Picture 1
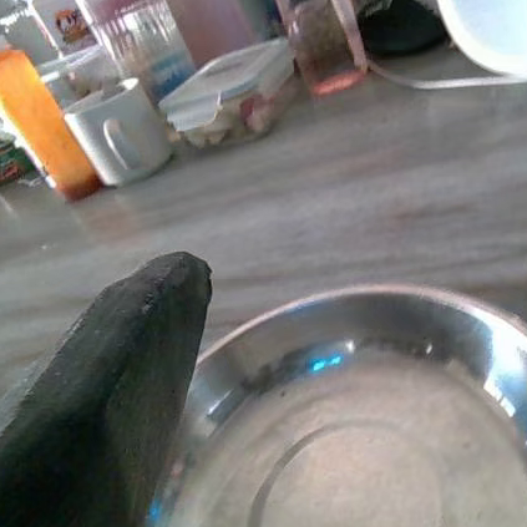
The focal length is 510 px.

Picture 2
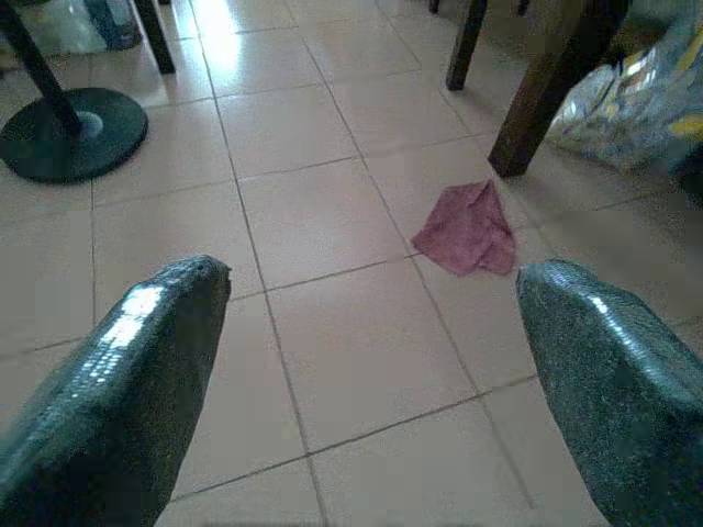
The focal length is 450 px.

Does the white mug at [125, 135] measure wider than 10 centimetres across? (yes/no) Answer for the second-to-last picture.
no

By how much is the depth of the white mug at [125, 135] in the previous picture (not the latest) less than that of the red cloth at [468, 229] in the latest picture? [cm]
41.9 centimetres

